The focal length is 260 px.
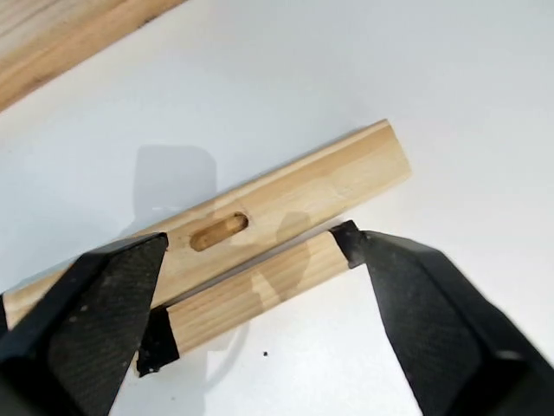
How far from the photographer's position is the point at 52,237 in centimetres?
14.4

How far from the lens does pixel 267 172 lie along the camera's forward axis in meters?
0.15

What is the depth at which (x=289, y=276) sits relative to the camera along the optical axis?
129mm

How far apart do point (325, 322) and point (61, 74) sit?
0.703 ft

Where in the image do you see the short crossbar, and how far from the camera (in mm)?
(250, 290), 126 mm

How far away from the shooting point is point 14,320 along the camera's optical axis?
12.0 centimetres

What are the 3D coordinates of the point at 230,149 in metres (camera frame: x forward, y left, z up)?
(0.159, 0.025, 0.044)

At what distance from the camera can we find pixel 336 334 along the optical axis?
0.479ft

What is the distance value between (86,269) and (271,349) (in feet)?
0.35

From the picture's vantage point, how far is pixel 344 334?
146 millimetres

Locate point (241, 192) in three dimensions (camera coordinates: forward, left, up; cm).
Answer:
(13.2, 1.6, 1.5)

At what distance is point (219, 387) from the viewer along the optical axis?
138mm

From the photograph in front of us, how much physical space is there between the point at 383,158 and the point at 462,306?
0.332 ft

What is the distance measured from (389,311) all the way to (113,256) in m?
0.08

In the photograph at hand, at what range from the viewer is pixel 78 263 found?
0.220ft
